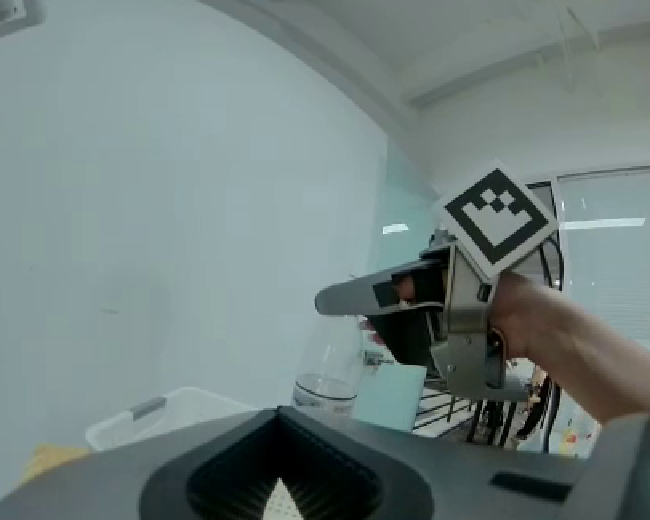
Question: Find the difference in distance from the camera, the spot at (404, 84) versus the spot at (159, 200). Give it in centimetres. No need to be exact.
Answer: ~148 cm

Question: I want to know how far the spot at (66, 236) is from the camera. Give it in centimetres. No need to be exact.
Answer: ~48 cm

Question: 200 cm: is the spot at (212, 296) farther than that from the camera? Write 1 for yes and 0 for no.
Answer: 0

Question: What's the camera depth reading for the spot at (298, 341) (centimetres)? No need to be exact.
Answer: ~104 cm

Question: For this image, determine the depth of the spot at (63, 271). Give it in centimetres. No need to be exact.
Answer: ~46 cm

